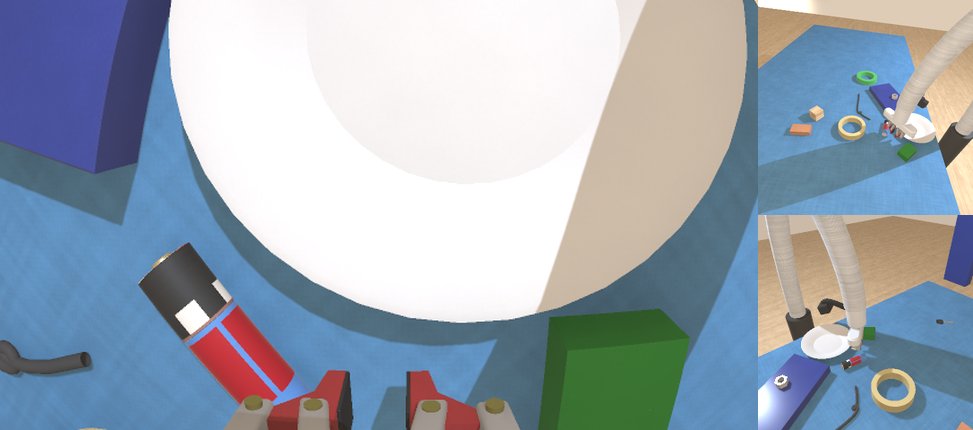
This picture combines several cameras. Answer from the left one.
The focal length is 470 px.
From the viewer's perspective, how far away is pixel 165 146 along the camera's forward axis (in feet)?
0.450

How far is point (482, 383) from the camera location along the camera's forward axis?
14.6 cm

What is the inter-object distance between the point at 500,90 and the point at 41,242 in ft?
0.563

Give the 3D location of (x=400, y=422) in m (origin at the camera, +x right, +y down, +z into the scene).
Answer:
(0.007, 0.071, 0.152)

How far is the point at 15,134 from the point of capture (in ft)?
0.378

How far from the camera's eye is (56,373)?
0.166 meters

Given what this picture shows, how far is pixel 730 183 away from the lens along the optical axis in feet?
0.401

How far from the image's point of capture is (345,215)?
12.4 cm

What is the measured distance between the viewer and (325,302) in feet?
0.472

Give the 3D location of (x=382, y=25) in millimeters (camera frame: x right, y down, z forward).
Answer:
(1, -51, 119)

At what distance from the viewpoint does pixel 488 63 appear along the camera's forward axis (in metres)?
0.119

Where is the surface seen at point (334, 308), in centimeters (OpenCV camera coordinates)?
(-1.4, 2.9, 14.4)

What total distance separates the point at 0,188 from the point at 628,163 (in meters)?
0.222

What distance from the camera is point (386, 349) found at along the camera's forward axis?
0.478ft
